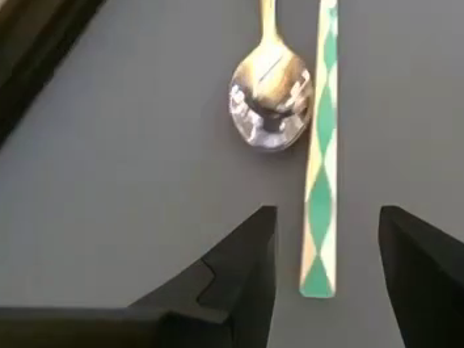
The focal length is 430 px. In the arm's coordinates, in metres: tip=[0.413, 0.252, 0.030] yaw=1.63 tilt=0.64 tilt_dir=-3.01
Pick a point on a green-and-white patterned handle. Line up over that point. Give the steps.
Green-and-white patterned handle: pixel (321, 158)
Going straight down, the gripper lands at: (325, 231)
Error right in the picture: about 0.000 m
Error up in the picture: about 0.024 m
Picture right, in the arm's axes = (cos(yaw), sin(yaw)) = (cos(1.63), sin(1.63)) = (-0.059, 0.998)
Picture up, in the arm's axes = (-sin(yaw), cos(yaw)) = (-0.998, -0.059)
Move = error right * picture right + error up * picture up = 0.000 * (-0.059, 0.998) + 0.024 * (-0.998, -0.059) = (-0.024, -0.001) m
Goal = tip + move = (0.413, 0.252) + (-0.024, -0.001) = (0.389, 0.251) m
Distance to move = sqrt((-0.024)^2 + (-0.001)^2) = 0.024 m
Lined up already (within 0.02 m)? 0.024 >= 0.02, so no
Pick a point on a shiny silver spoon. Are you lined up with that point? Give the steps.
Shiny silver spoon: pixel (271, 105)
Going straight down, the gripper lands at: (325, 231)
Error right in the picture: about -0.016 m
Error up in the picture: about 0.040 m
Picture right, in the arm's axes = (cos(yaw), sin(yaw)) = (cos(1.63), sin(1.63)) = (-0.059, 0.998)
Picture up, in the arm's axes = (-sin(yaw), cos(yaw)) = (-0.998, -0.059)
Move = error right * picture right + error up * picture up = -0.016 * (-0.059, 0.998) + 0.040 * (-0.998, -0.059) = (-0.039, -0.018) m
Goal = tip + move = (0.413, 0.252) + (-0.039, -0.018) = (0.374, 0.234) m
Distance to move = sqrt((-0.039)^2 + (-0.018)^2) = 0.043 m
Lined up (within 0.02 m)? 0.043 >= 0.02, so no
